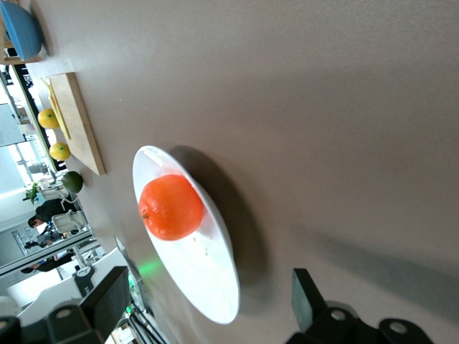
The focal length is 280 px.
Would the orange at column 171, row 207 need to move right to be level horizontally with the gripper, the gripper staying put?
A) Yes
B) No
A

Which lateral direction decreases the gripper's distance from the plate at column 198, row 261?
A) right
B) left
B

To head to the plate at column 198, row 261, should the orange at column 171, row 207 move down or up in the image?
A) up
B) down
B

